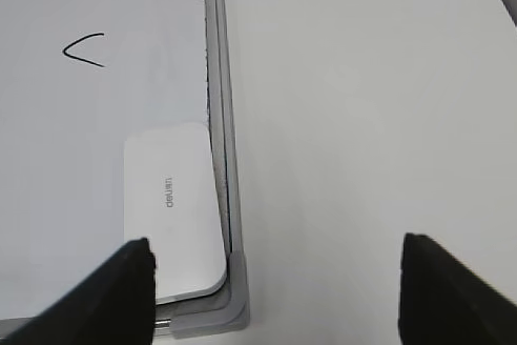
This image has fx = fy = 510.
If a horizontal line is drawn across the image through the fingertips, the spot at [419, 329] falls below it.
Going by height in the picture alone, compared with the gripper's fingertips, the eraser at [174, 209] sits higher.
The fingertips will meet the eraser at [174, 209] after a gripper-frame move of 64 millimeters to the left, 99 millimeters down and 205 millimeters forward.
